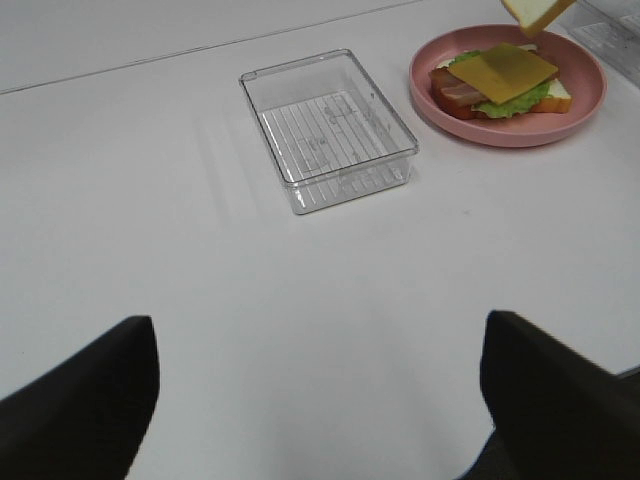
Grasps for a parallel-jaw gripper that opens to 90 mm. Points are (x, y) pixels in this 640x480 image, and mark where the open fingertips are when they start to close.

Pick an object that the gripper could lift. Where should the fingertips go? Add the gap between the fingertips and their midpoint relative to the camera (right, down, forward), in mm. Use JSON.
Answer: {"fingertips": [[361, 129], [416, 131]], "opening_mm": 57, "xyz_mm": [74, -93, 521]}

